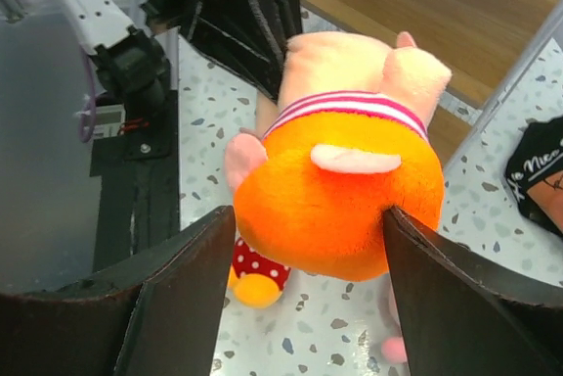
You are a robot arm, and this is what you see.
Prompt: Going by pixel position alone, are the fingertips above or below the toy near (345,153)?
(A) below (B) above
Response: (A)

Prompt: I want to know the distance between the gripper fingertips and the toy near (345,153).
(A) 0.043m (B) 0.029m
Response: (B)

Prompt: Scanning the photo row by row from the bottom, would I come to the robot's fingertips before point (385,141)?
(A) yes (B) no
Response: (A)

